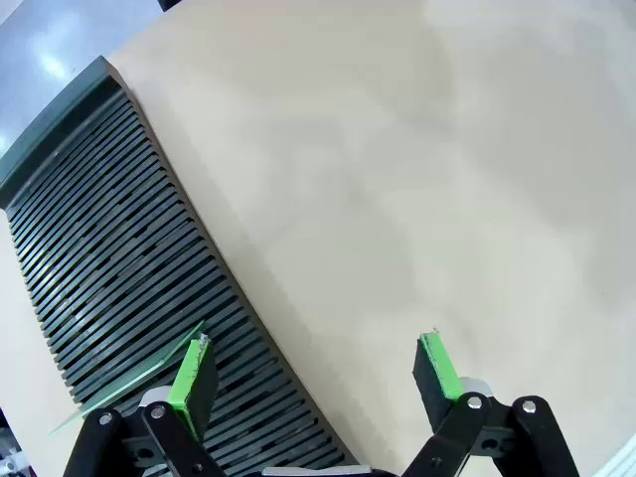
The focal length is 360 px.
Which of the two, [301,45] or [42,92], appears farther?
[42,92]

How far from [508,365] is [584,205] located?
0.140 meters

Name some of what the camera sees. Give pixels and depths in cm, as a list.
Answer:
- ribbed rack (109, 249): 23.7 cm
- PCB (150, 371): 22.3 cm

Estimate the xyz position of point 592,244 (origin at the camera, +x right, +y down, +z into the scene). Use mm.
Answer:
(216, 1, 225)

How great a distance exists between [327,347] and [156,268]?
130 mm

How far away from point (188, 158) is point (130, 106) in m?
0.073

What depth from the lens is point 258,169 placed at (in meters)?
0.256

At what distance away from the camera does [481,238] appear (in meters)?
0.235

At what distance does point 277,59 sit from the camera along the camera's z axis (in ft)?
0.879

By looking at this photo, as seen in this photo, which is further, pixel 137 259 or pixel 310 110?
pixel 310 110

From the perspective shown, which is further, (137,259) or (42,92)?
(42,92)

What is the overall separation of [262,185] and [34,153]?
22.1 cm

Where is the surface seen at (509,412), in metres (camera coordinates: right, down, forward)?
(0.056, 0.050, 0.088)

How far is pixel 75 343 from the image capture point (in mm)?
230

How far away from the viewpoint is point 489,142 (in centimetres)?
24.3

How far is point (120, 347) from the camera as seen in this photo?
0.745ft

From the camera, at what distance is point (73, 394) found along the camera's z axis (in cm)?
22.7

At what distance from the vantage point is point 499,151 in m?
0.241
